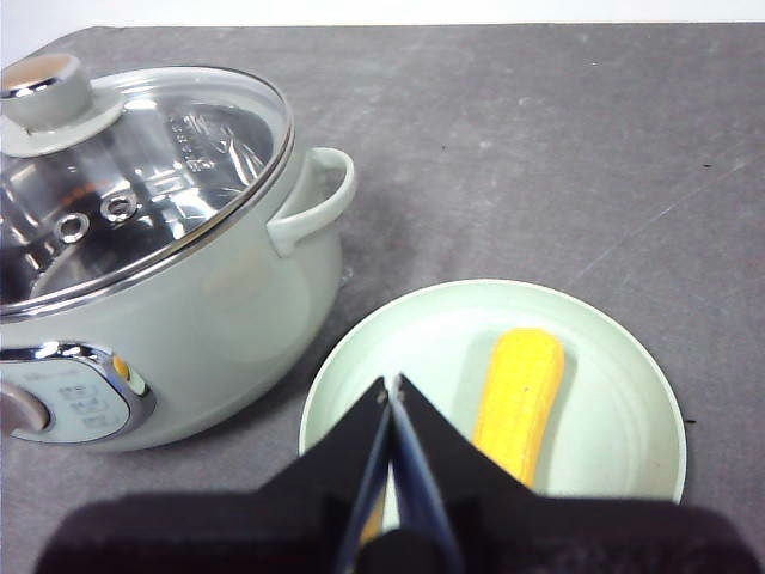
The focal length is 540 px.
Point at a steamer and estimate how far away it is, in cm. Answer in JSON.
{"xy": [216, 311], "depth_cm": 26.6}
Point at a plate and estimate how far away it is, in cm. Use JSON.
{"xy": [622, 419], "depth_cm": 29.3}
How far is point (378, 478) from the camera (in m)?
0.104
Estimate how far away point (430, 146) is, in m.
0.517
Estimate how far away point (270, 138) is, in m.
0.331
